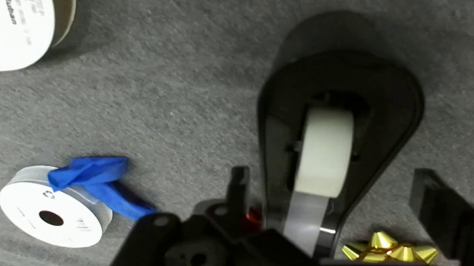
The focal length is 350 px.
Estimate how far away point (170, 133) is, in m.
0.237
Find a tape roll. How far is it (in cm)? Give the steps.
Pixel: (65, 218)
Endpoints: (12, 179), (96, 243)
Size in the image = sqrt((96 - 12)^2 + (243 - 179)^2) = 106 px
Physical size: about 8.3 cm
Depth = focal length * physical size / size in the image = 350 * 8.3 / 106 = 27.4 cm
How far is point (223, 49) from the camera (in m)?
0.191
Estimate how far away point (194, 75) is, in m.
0.205
